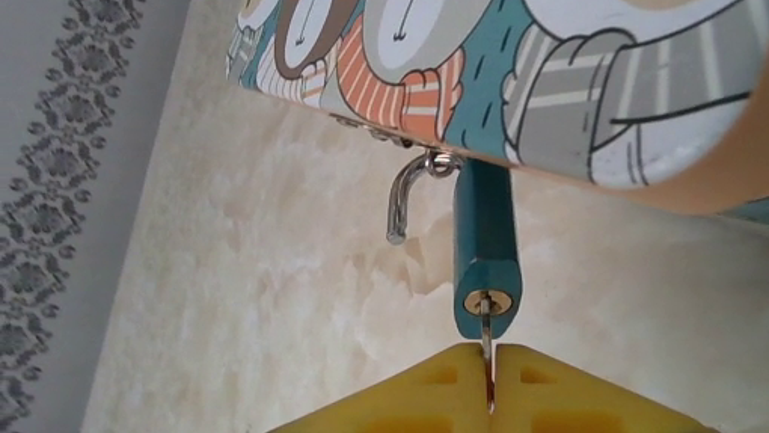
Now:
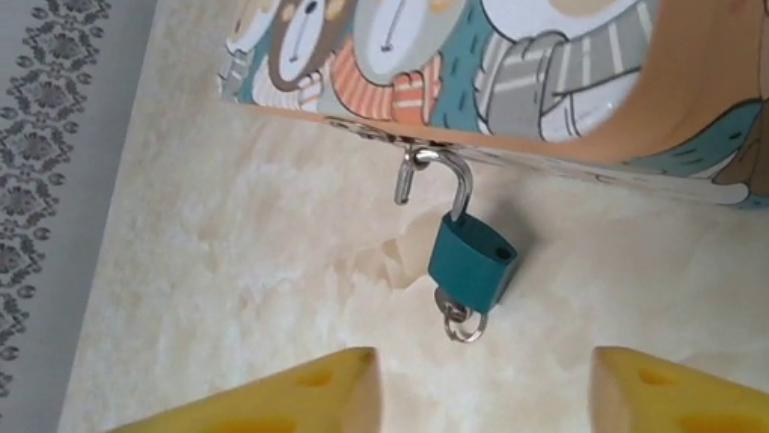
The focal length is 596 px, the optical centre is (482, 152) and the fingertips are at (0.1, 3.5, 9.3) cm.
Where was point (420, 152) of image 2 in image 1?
[441, 156]
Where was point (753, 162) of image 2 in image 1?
out of view
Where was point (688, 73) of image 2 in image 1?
out of view
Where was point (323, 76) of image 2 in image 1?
[328, 65]
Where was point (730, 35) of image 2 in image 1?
out of view
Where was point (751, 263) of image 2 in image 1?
out of view
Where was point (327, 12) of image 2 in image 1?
out of view
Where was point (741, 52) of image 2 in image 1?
out of view
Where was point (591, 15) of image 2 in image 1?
[675, 9]
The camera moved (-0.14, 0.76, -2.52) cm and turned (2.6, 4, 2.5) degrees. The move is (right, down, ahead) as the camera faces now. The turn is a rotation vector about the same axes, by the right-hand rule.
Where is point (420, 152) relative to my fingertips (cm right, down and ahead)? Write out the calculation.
Same point in image 1: (441, 156)
Lens distortion: small
Corrected for the turn = (441, 156) rotated by (-2.6, -4, -2.5) degrees = (400, 186)
Disparity in y = 186 − 152 = 34 px
Pixels from centre = 186 − 152 = 34 px
Depth = (focal length × move down − pixels from centre × move ahead) ÷ disparity = (596 × 0.76 − 34 × (-2.52)) ÷ 34 = (452.96 − (-85.68)) ÷ 34 = 538.64 ÷ 34 = 15.8 cm
Right of the camera = (x − centre x) × depth ÷ focal length = (420 − 482) × 15.8 ÷ 596 = -1.6 cm
Down from the camera = (y − centre y) × depth ÷ focal length = (152 − 152) × 15.8 ÷ 596 = 0.0 cm
Offset = (right, down, depth) − fingertips = (-1.6, 0.0, 15.8) − (0.1, 3.5, 9.3) = (-1.7, -3.5, 6.5) cm
Between the fingers? no
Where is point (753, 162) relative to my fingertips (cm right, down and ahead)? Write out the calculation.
Same point in image 1: out of view, so can't triangulate
Depth ≈ 10.9 cm
Right of the camera = (x − centre x) × depth ÷ focal length = (753 − 482) × 10.9 ÷ 596 = 5.0 cm
Down from the camera = (y − centre y) × depth ÷ focal length = (162 − 152) × 10.9 ÷ 596 = 0.2 cm
Offset = (right, down, depth) − fingertips = (5.0, 0.2, 10.9) − (0.1, 3.5, 9.3) = (4.9, -3.3, 1.6) cm
Between the fingers? no
